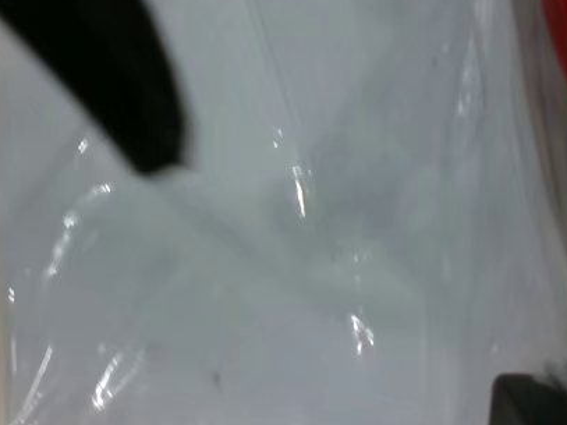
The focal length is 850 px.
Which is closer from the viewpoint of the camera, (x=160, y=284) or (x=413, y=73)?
(x=413, y=73)

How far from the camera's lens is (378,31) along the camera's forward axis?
219 mm

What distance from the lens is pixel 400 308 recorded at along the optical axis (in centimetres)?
19.3

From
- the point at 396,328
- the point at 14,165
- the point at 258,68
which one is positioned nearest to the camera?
the point at 396,328

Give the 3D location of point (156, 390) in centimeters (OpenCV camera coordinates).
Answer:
(-3.7, 5.2, 24.8)

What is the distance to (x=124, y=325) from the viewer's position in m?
0.259

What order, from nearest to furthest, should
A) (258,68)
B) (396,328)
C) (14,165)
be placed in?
(396,328)
(258,68)
(14,165)

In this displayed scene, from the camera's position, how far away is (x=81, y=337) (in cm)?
26.3

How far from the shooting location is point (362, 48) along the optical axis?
0.219 meters

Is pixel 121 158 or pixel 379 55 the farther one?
pixel 121 158

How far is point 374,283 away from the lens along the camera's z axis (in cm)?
19.7

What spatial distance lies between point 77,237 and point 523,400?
18.7 centimetres

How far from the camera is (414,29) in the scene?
215mm

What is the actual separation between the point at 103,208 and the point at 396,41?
11.3cm

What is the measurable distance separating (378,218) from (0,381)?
0.457 ft

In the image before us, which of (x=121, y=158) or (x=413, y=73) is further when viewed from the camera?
(x=121, y=158)

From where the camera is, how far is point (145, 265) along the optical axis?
0.262m

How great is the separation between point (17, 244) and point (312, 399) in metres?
0.132

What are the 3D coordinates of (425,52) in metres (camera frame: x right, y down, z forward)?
(0.035, -0.040, 0.212)

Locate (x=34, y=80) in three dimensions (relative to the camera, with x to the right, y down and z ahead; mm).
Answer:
(-90, -48, 302)

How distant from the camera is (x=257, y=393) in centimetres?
20.8
